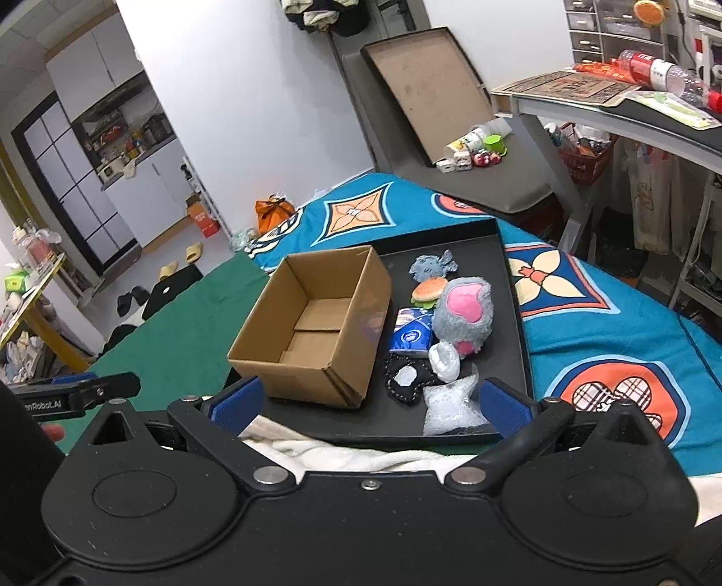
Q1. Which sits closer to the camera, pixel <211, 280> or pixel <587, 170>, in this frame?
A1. pixel <587, 170>

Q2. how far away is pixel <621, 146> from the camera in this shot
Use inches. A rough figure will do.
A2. 23 inches

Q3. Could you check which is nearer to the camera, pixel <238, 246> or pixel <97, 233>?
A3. pixel <238, 246>

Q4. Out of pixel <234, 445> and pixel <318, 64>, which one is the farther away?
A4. pixel <318, 64>

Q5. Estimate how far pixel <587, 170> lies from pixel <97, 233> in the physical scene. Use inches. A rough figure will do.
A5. 149 inches

